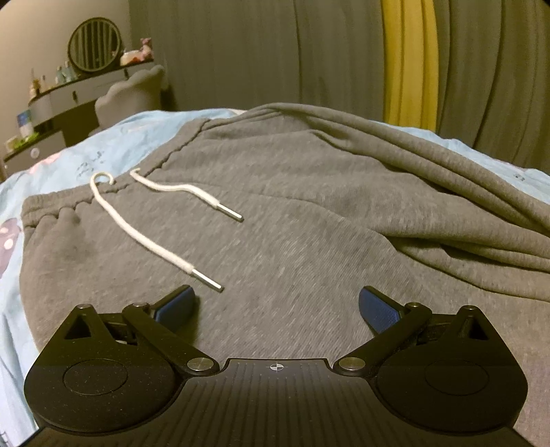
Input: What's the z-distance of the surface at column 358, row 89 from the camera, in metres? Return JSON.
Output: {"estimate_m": 0.944}
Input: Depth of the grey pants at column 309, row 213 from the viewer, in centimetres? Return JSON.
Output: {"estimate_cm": 17.7}
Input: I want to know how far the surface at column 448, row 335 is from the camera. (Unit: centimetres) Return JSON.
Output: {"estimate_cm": 6.5}
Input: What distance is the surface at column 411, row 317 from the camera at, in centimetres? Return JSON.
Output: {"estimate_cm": 8.1}
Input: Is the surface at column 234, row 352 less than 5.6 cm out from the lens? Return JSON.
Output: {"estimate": false}
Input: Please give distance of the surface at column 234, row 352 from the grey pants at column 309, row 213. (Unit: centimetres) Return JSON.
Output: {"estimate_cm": 10.5}
